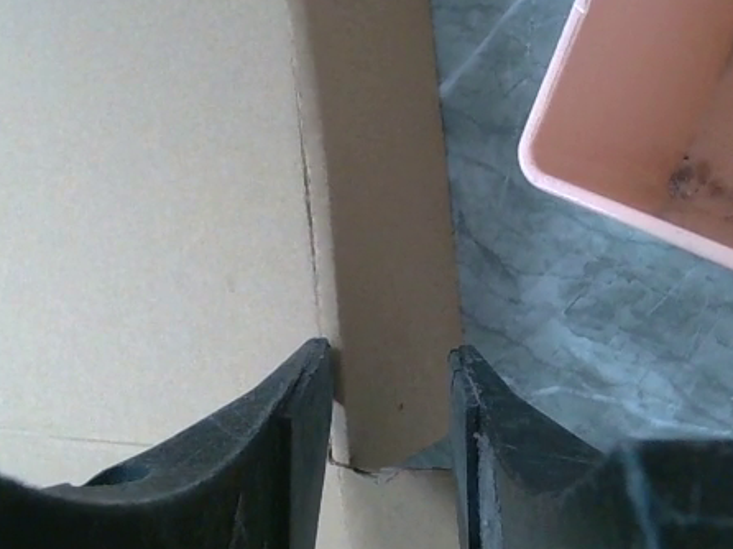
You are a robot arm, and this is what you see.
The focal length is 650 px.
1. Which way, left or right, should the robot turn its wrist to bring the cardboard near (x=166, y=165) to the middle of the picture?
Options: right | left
left
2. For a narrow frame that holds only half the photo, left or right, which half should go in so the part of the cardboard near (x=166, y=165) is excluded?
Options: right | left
right
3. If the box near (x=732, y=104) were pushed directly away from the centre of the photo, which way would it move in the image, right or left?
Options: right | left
right
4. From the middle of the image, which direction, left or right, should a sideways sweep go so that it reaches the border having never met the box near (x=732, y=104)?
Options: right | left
left
